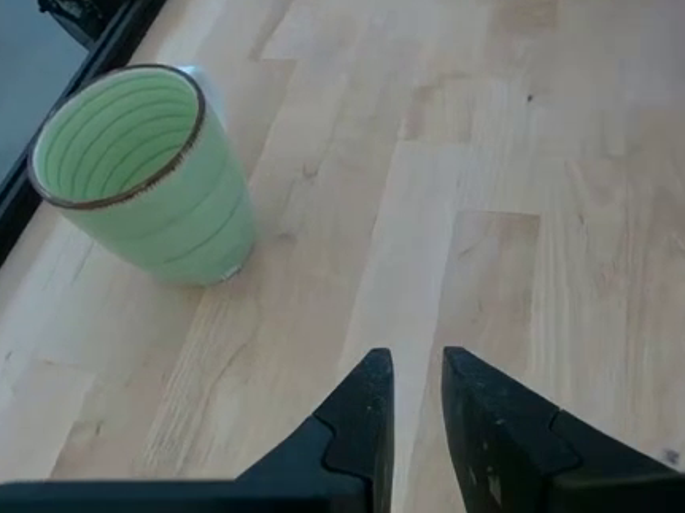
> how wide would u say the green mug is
3.1 in
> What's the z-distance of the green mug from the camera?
9.6 in
